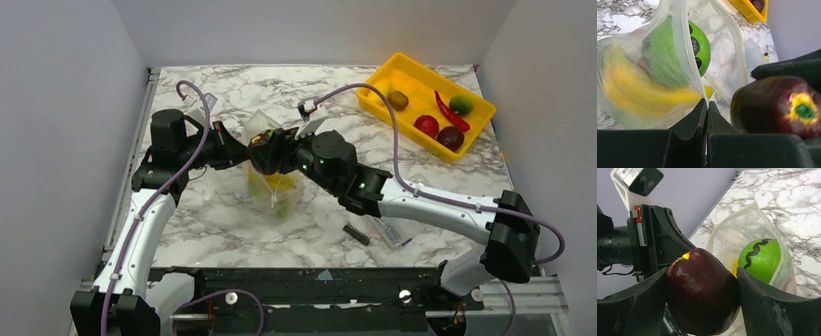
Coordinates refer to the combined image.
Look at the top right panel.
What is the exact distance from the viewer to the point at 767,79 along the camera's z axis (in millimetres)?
141

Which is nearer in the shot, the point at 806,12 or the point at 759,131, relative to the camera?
the point at 759,131

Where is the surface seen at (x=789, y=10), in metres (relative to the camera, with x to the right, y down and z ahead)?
(0.369, -0.336, 0.720)

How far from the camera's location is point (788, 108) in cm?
10.9

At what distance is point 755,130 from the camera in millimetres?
129

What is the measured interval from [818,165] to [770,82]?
7.2 centimetres

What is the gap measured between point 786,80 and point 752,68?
1.524 ft

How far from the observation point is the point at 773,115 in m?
0.113

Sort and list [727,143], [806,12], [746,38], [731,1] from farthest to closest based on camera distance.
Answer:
[806,12], [746,38], [731,1], [727,143]

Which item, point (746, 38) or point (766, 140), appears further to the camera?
point (746, 38)

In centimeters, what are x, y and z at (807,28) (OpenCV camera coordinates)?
(44.3, -24.7, 70.0)

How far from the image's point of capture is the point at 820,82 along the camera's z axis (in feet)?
0.563

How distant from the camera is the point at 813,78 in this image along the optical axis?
0.167 meters

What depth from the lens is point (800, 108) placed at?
110 millimetres

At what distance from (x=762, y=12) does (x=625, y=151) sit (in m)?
0.705

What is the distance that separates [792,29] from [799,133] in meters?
0.772

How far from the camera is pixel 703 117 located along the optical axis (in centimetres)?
10.1

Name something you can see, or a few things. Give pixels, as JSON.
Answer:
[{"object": "yellow banana", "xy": [639, 93]}]
